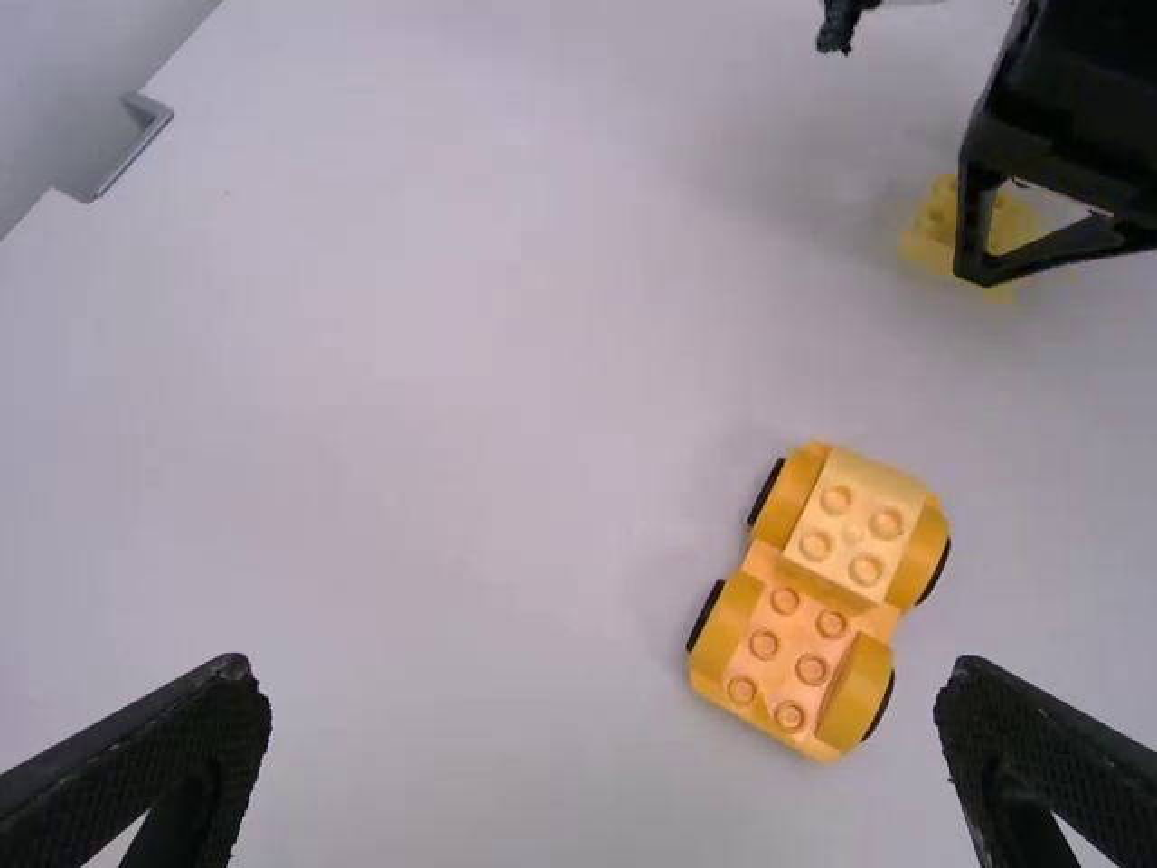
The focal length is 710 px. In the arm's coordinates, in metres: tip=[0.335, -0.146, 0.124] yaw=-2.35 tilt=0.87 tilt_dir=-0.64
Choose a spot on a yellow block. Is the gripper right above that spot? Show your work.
Yellow block: at (931, 232)
Where the gripper would land: (672, 723)
Offset right in the image ≈ 0.113 m
Offset up in the image ≈ 0.180 m
Image right, in the arm's axes = (cos(yaw), sin(yaw)) = (cos(-2.35), sin(-2.35)) = (-0.703, -0.711)
Image up, in the arm's axes = (-sin(yaw), cos(yaw)) = (0.711, -0.703)
Move = offset right × image right + offset up × image up = 0.113 × (-0.703, -0.711) + 0.180 × (0.711, -0.703) = (0.049, -0.207) m
Goal = tip + move = (0.335, -0.146) + (0.049, -0.207) = (0.384, -0.353) m
Length of the move = √(0.049² + (-0.207)²) = 0.213 m
Lined up (within 0.02 m)? 0.213 ≥ 0.02, so no
